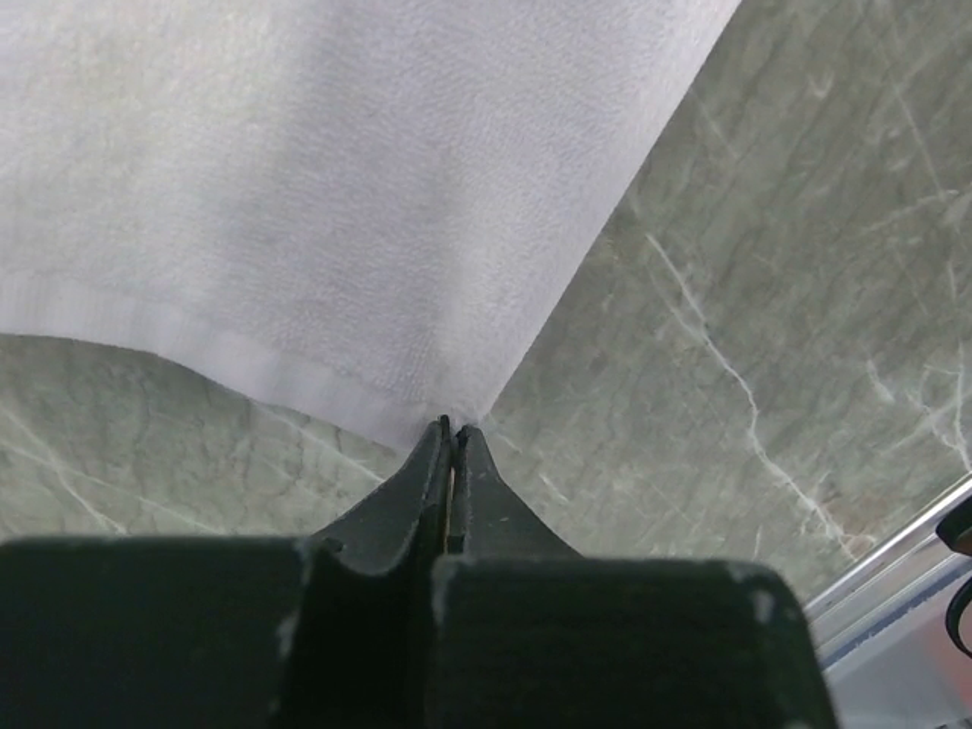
What's the straight-line gap from fingertip to the white towel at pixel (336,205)?

Roughly 2.5 in.

